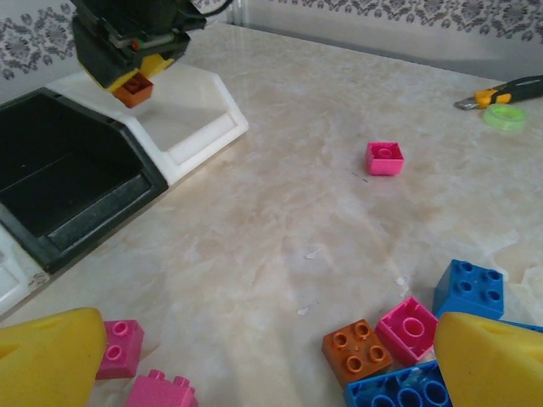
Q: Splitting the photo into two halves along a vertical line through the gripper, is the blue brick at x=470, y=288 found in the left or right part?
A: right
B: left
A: A
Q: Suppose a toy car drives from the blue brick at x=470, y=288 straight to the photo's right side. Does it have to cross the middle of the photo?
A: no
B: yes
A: A
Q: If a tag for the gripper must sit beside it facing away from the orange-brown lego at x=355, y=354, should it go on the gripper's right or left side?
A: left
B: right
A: A
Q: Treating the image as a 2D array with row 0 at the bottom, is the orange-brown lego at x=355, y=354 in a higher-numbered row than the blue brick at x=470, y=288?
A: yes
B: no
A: B
